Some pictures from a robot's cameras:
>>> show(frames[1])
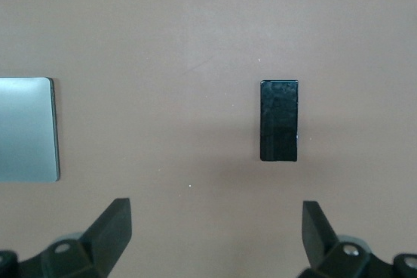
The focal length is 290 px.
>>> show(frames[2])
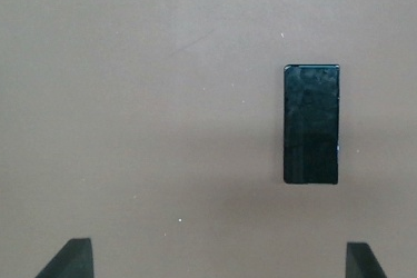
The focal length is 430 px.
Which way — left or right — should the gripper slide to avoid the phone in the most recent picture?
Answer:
left
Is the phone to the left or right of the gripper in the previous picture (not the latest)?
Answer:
right
